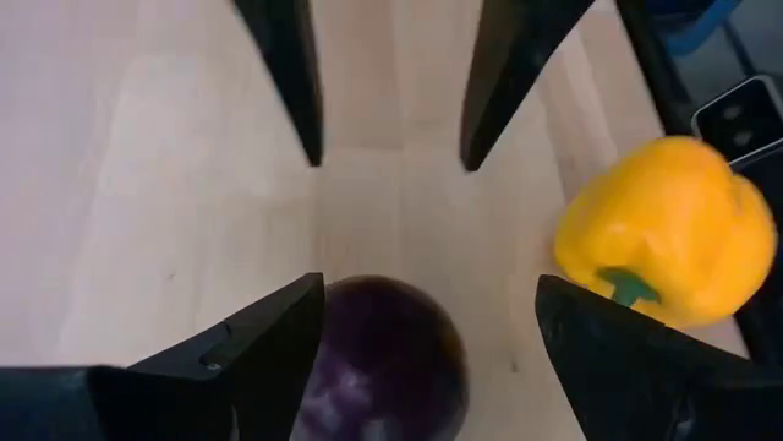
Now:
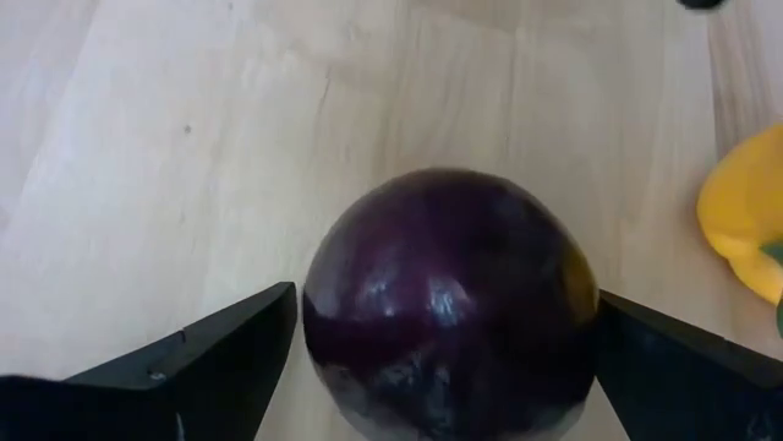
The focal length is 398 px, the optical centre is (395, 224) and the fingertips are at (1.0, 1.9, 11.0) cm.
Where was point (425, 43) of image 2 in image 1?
[336, 172]
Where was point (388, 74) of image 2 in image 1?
[311, 200]
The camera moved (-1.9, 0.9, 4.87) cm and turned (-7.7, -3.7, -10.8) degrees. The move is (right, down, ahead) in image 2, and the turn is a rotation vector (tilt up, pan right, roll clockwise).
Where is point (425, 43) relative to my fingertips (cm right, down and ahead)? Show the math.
In image 1: (336, 172)
Lens distortion: small
With the camera's turn undone = (336, 172) rotated by (7.7, 3.7, 10.8) degrees = (377, 109)
Disparity in y = 109 − 43 = 66 px
Pixels from centre = 109 − 224 = -115 px
Depth = (focal length × move down − pixels from centre × move ahead) / disparity = (398 × 0.9 − (-115) × 4.87) / 66 = (358.2 − (-560.05)) / 66 = 918.25 / 66 = 13.9 cm
Right of the camera = (x − centre x) × depth / focal length = (425 − 395) × 13.9 / 398 = 1.0 cm
Down from the camera = (y − centre y) × depth / focal length = (43 − 224) × 13.9 / 398 = -6.3 cm
From the fingertips = (right, down, depth) − fingertips = (1.0, -6.3, 13.9) − (1.0, 1.9, 11.0) = (0.0, -8.2, 2.9) cm
Between the fingers? no
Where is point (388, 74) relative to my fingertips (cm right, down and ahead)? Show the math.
In image 1: (311, 200)
Lens distortion: small
With the camera's turn undone = (311, 200) rotated by (7.7, 3.7, 10.8) degrees = (347, 133)
Disparity in y = 133 − 74 = 59 px
Pixels from centre = 133 − 224 = -91 px
Depth = (focal length × move down − pixels from centre × move ahead) / disparity = (398 × 0.9 − (-91) × 4.87) / 59 = (358.2 − (-443.17)) / 59 = 801.37 / 59 = 13.6 cm
Right of the camera = (x − centre x) × depth / focal length = (388 − 395) × 13.6 / 398 = -0.2 cm
Down from the camera = (y − centre y) × depth / focal length = (74 − 224) × 13.6 / 398 = -5.1 cm
From the fingertips = (right, down, depth) − fingertips = (-0.2, -5.1, 13.6) − (1.0, 1.9, 11.0) = (-1.2, -7.0, 2.6) cm
Between the fingers? no
